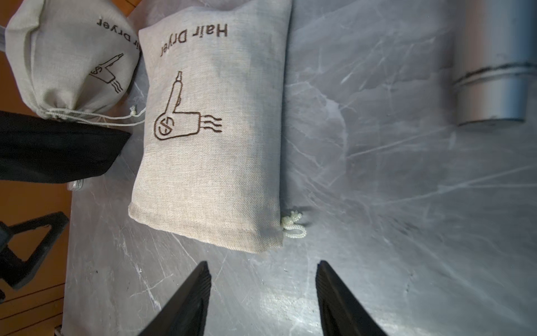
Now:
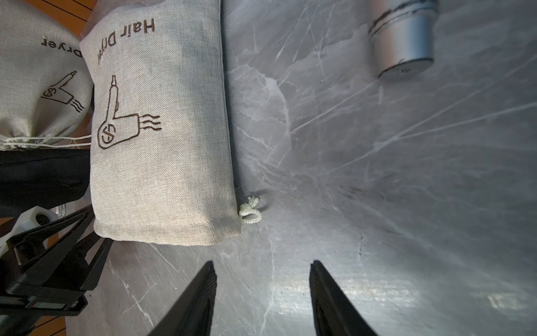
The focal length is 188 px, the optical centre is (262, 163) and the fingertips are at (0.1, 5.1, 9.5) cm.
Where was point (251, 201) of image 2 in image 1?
[294, 215]
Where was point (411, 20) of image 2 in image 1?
[512, 81]
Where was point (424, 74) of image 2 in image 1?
[505, 131]
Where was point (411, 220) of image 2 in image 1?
[469, 268]
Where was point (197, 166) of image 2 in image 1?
[252, 174]
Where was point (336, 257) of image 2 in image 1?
[380, 288]
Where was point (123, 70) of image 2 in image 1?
[190, 68]
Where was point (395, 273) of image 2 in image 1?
[444, 317]
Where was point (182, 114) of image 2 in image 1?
[244, 121]
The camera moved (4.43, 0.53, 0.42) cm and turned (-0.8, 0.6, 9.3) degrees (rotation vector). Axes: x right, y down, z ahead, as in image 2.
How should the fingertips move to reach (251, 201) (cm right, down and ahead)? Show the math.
Match in image 1: (294, 215)
Lens distortion: small
With the camera's turn undone = (294, 215) rotated by (0.8, -0.6, -9.3) degrees = (300, 206)
Disparity in x = 300 - 251 = 49 px
Pixels from centre = 300 - 262 = 38 px
Depth = (focal length · move right - pixels from centre · move ahead) / disparity = (188 · 4.43 - 38 · 0.42) / 49 = (832.84 - 15.96) / 49 = 816.88 / 49 = 16.7 cm
Right of the camera ≈ -0.9 cm
Down from the camera ≈ 3.1 cm
From the fingertips = (right, down, depth) - fingertips = (-0.9, 3.1, 16.7) - (0.1, 5.1, 9.5) = (-1.0, -2.0, 7.2) cm
Between the fingers? no
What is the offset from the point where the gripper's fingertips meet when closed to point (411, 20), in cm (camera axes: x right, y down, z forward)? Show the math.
Match in image 1: (512, 81)
Lens distortion: small
With the camera's turn undone = (512, 81) rotated by (0.8, -0.6, -9.3) degrees = (492, 40)
Disparity in x = 492 - 411 = 81 px
Pixels from centre = 492 - 262 = 230 px
Depth = (focal length · move right - pixels from centre · move ahead) / disparity = (188 · 4.43 - 230 · 0.42) / 81 = (832.84 - 96.6) / 81 = 736.24 / 81 = 9.1 cm
Right of the camera ≈ 7.2 cm
Down from the camera ≈ -6.5 cm
From the fingertips = (right, down, depth) - fingertips = (7.2, -6.5, 9.1) - (0.1, 5.1, 9.5) = (7.1, -11.6, -0.4) cm
Between the fingers? no
